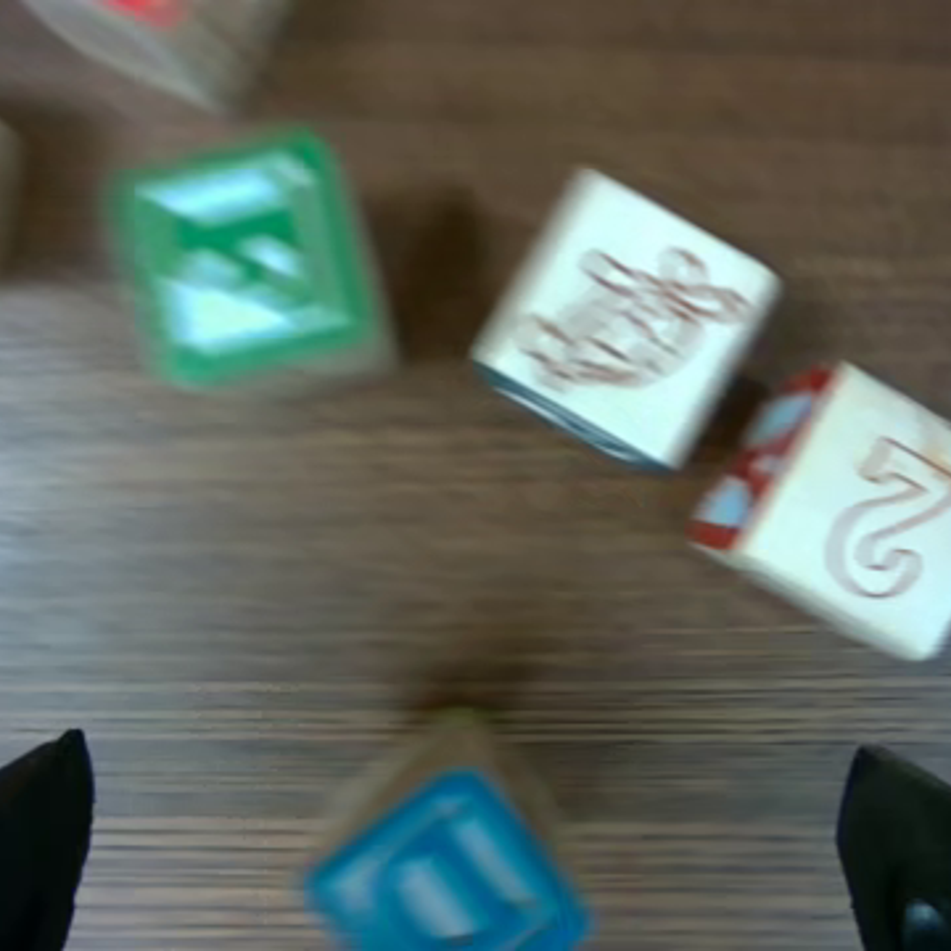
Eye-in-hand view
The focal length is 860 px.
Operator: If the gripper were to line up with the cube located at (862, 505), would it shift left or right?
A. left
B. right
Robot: B. right
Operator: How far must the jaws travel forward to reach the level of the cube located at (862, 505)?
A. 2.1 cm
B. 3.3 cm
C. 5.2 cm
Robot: B. 3.3 cm
